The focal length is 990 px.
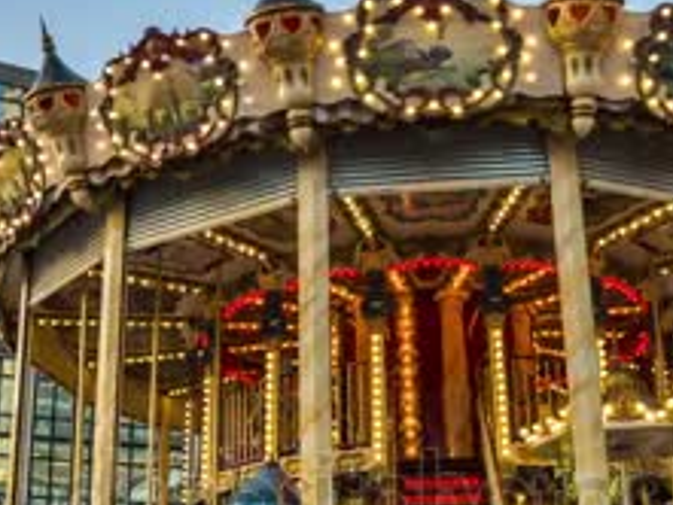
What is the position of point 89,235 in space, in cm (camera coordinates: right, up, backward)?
(-339, 22, -1377)

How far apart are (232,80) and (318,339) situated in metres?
3.23

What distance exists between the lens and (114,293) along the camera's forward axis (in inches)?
489

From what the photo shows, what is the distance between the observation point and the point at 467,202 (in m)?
14.4

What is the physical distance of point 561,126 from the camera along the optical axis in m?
11.3

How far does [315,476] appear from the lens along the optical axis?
33.1 ft

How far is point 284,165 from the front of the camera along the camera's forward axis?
11822 millimetres

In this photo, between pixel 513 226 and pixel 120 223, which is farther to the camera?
pixel 513 226

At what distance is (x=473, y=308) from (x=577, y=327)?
18.5 feet

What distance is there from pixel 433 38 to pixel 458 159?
140 cm

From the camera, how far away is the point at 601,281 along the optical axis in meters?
16.2

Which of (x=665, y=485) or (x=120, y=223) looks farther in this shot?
(x=665, y=485)

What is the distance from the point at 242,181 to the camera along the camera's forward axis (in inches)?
476

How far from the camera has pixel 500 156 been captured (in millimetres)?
11509

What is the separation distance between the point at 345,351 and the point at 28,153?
6072 mm

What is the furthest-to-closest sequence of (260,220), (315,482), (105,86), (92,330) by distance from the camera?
(92,330)
(260,220)
(105,86)
(315,482)

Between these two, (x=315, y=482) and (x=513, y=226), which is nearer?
(x=315, y=482)

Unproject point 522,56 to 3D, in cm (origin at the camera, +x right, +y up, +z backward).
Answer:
(209, 219, -1121)

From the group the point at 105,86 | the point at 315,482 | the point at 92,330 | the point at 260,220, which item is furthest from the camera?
the point at 92,330

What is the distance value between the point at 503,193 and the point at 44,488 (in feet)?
119

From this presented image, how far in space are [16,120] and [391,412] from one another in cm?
704

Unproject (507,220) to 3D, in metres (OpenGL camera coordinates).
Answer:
(2.58, 0.47, -14.99)

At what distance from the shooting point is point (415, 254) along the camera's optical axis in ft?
52.1
